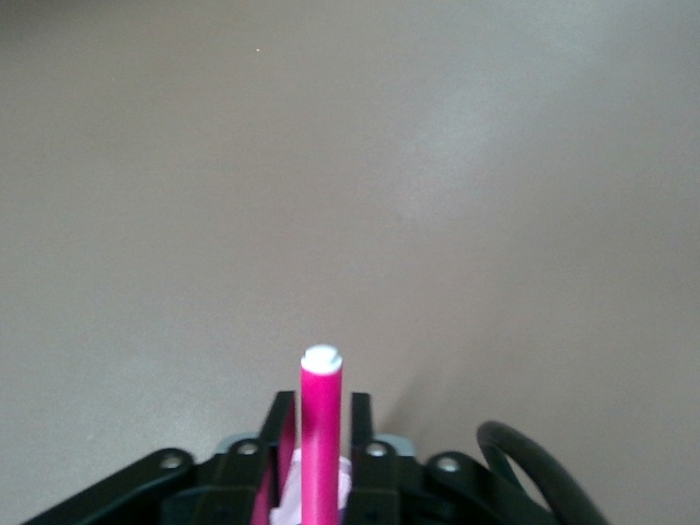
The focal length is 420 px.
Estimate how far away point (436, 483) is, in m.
0.105
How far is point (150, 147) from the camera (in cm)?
37.7
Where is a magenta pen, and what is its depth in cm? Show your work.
Position in the image: (319, 436)
Edge pixels: (301, 434), (340, 434)
Apparent size = 340 − 301 = 39 px
Real size ≈ 1.4 cm
Depth = focal length × real size / apparent size = 420 × 1.4 / 39 = 15.1 cm
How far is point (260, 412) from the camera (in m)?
0.290
